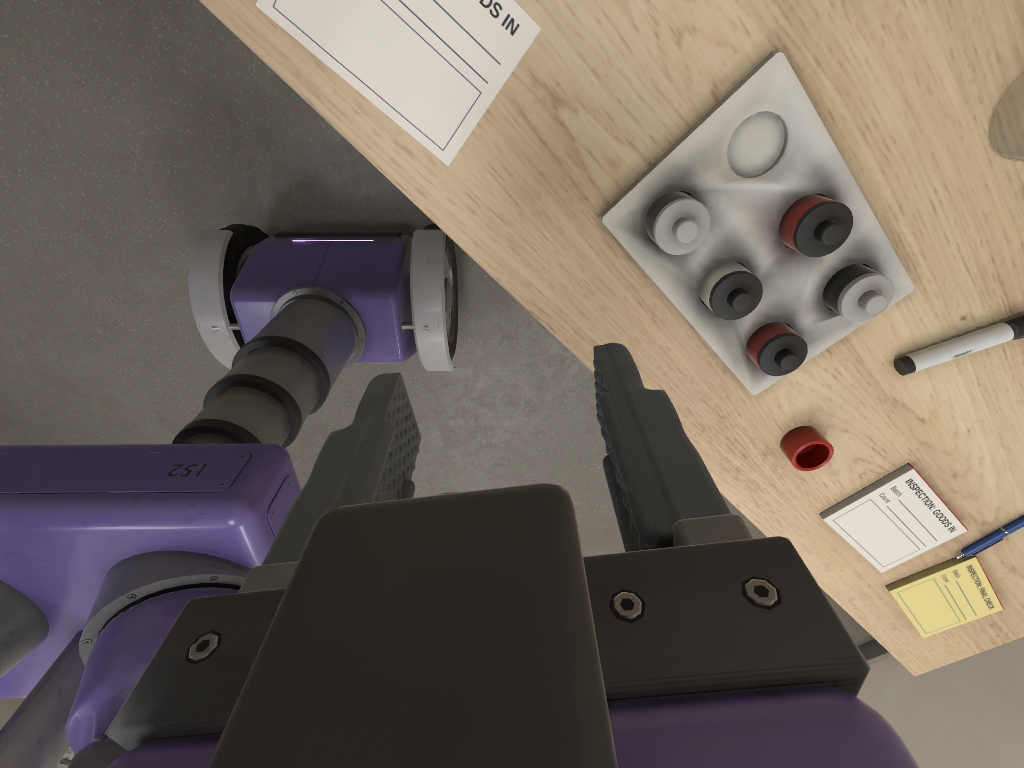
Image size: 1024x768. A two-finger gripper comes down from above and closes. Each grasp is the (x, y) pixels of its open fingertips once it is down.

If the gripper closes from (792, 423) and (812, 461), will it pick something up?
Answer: Yes

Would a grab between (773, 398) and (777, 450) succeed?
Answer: No

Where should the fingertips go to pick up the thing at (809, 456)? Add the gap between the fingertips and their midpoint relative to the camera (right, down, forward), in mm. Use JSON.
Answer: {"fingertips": [[774, 459], [830, 426]], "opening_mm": 61, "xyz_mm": [299, 61, 483]}

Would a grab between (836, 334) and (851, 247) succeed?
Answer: Yes

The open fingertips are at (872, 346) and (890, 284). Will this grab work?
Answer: No

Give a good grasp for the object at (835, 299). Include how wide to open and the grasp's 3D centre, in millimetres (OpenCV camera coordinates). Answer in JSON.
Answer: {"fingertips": [[825, 322], [884, 258]], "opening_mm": 61, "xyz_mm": [278, -75, 381]}

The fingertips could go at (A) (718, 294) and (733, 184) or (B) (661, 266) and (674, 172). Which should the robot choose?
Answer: B

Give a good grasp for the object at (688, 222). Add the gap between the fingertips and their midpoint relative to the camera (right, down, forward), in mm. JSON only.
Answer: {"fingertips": [[646, 255], [704, 185]], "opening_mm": 61, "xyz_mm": [122, -121, 350]}

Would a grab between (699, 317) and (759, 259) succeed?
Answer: Yes

